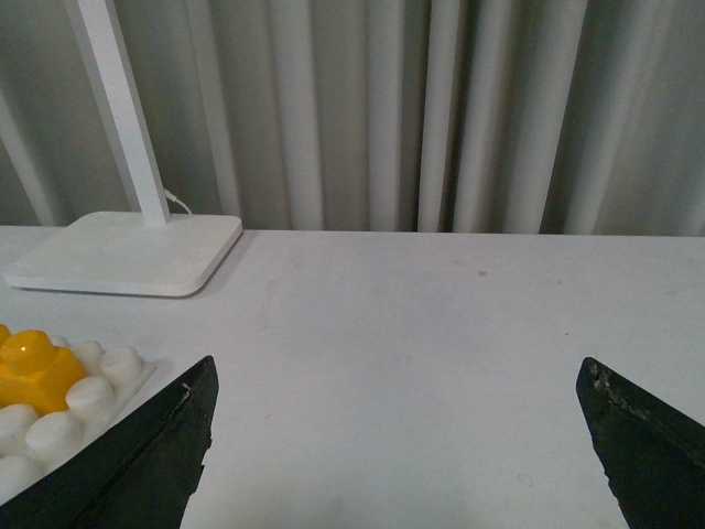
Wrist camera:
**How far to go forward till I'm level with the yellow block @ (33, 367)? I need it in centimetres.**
12 centimetres

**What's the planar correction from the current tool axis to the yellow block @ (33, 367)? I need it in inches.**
left 8 inches, down 4 inches

